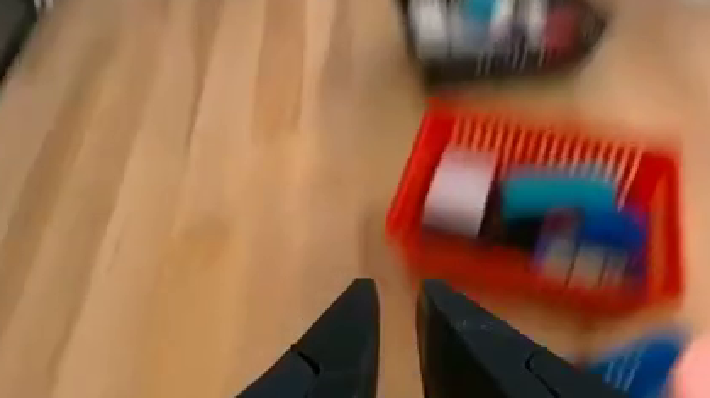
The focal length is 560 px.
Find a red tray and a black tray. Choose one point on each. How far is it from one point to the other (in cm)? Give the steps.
Red tray: pixel (477, 266), depth ≈ 30.4 cm
Black tray: pixel (514, 60), depth ≈ 42.0 cm
Offset across the image ≈ 15.6 cm
Depth offset = 42.0 - 30.4 = 11.6 cm
Distance = sqrt(offset across the image^2 + depth offset^2) = sqrt(15.6^2 + 11.6^2) = 19.4 cm
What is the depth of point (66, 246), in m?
0.379
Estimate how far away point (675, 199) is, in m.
0.307
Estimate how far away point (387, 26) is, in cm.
51.3
